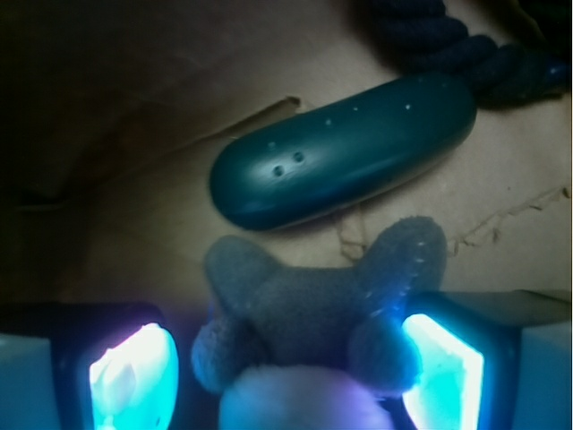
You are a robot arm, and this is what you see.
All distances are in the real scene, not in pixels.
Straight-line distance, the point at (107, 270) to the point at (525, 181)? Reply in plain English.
The distance is about 137 mm.

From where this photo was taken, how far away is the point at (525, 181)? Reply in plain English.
82 mm, roughly.

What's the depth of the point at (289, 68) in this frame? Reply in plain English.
About 93 mm.

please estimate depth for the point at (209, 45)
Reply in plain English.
It's about 86 mm away.

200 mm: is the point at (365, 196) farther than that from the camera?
Nope.

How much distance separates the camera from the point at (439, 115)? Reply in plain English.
Its depth is about 68 mm.

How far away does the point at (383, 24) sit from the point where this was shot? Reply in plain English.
Roughly 78 mm from the viewpoint.

